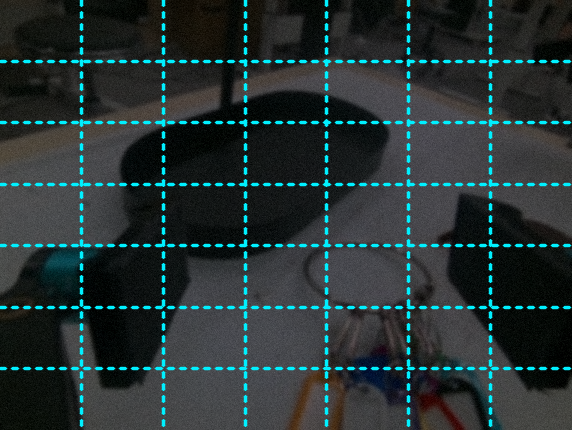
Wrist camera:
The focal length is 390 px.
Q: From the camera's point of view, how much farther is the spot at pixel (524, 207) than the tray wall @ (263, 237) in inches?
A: Approx. 4.6 inches.
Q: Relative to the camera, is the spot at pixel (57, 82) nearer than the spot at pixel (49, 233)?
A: No.
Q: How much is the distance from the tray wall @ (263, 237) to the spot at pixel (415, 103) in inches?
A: Approx. 16.6 inches.
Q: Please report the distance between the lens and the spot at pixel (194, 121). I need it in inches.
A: Approx. 14.6 inches.
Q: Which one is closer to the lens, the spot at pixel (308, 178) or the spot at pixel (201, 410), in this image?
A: The spot at pixel (201, 410).
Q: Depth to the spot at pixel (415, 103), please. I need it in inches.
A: Approx. 23.1 inches.
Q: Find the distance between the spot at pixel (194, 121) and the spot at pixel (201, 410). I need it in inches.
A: Approx. 10.4 inches.
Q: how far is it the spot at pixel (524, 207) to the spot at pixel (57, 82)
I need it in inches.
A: Approx. 79.8 inches.
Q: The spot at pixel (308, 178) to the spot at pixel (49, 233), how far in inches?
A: Approx. 8.6 inches.
